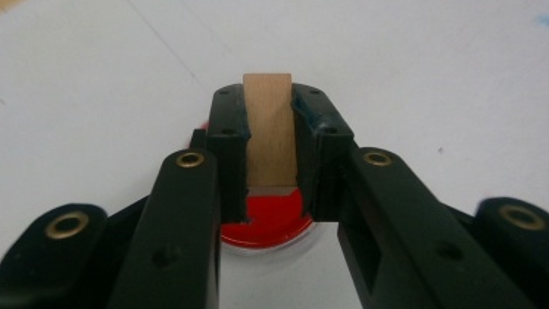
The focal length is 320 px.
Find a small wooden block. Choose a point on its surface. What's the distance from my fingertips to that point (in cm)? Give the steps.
Where the fingertips would meet: pixel (264, 118), depth ≈ 10.8 cm
Small wooden block: pixel (270, 150), depth ≈ 10.2 cm
Forward = object depth − fingertip depth = 10.2 − 10.8 = -0.6 cm
Right of the fingertips ≈ 0.2 cm
Down from the fingertips ≈ 1.0 cm
Distance = √(forward² + right² + down²) = √((-0.6)² + 0.2² + 1.0²) = 1.2 cm
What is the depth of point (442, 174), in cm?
16.6
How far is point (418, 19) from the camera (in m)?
0.209
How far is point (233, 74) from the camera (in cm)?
20.4
